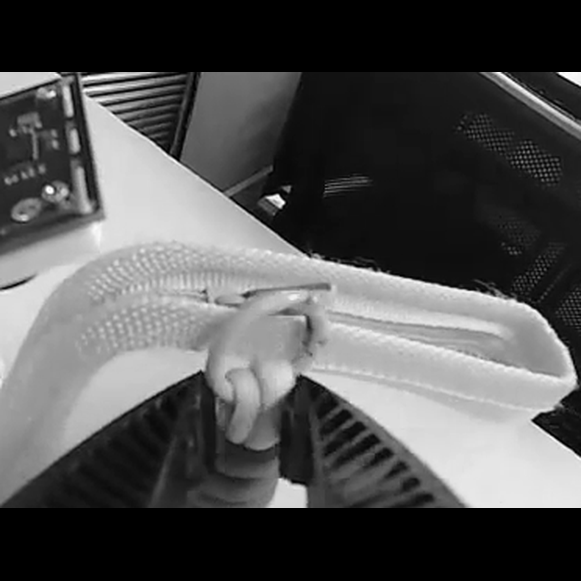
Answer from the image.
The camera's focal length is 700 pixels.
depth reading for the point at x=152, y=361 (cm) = 42.9
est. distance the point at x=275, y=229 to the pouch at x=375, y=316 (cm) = 71.6
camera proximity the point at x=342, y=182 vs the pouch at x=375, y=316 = pouch at x=375, y=316
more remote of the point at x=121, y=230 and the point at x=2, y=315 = point at x=121, y=230
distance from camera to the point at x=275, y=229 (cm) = 86.0
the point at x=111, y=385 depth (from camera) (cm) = 40.3
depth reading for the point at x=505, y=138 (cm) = 57.6
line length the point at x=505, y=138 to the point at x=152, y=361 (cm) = 34.0
